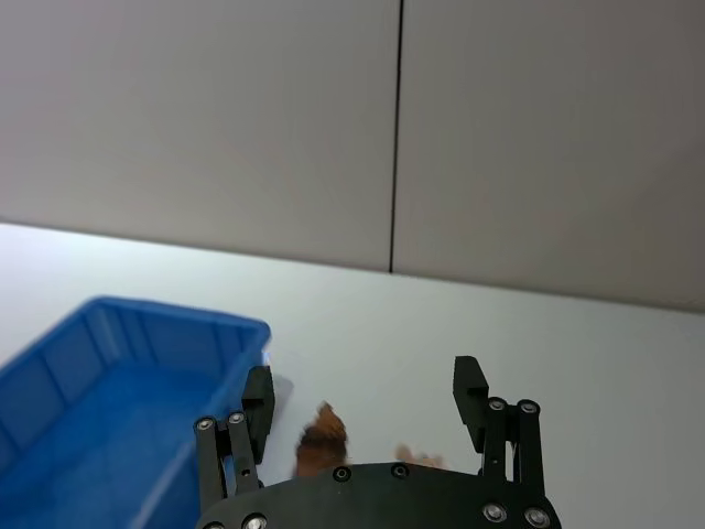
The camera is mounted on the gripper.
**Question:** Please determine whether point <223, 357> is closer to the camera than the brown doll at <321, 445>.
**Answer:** No.

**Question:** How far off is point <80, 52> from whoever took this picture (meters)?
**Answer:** 0.517 meters.

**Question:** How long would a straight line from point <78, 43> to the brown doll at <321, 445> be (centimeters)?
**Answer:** 54.1 centimeters.

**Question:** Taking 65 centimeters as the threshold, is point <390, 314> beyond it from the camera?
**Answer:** No.

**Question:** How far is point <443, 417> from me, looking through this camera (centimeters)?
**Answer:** 36.7 centimeters.

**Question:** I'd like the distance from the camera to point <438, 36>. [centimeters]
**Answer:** 41.6 centimeters.

